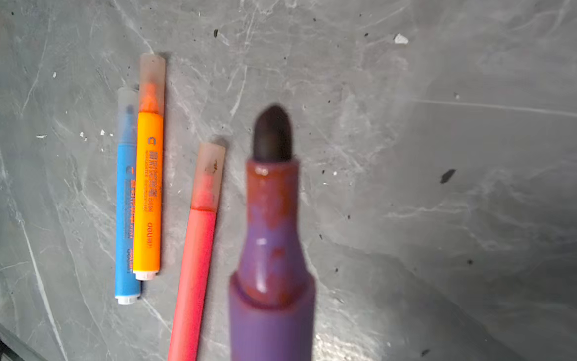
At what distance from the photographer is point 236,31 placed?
0.201 meters

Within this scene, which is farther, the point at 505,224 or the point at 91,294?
the point at 91,294

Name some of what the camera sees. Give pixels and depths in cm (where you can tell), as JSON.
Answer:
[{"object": "red pen", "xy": [195, 269], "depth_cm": 18.2}, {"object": "blue pen", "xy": [127, 202], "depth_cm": 21.1}, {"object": "purple pen", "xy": [271, 321]}]

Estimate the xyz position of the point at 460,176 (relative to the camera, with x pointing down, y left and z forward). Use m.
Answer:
(-0.001, -0.068, 0.139)

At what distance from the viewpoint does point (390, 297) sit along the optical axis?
0.144 metres

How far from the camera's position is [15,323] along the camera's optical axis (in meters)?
0.280

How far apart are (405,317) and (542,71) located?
10.1 centimetres

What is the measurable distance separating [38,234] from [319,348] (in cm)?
26.7

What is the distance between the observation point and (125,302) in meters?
0.204

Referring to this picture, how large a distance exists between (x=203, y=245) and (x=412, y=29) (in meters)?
0.141

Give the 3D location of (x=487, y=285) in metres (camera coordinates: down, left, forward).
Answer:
(0.038, -0.075, 0.130)

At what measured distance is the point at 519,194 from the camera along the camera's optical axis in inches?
5.11

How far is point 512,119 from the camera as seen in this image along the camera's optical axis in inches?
5.29

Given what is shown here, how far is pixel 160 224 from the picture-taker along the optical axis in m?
0.211

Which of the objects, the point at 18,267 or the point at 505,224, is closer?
the point at 505,224

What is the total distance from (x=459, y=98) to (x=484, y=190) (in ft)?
0.119

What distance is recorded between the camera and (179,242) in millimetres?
203

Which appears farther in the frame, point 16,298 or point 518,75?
point 16,298
